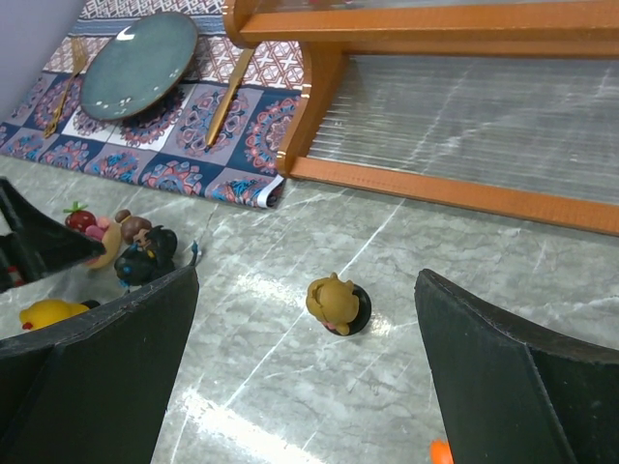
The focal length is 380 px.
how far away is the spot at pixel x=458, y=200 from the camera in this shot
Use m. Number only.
0.318

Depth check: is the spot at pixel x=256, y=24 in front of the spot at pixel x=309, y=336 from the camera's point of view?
yes

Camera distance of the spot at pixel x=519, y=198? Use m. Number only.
0.301

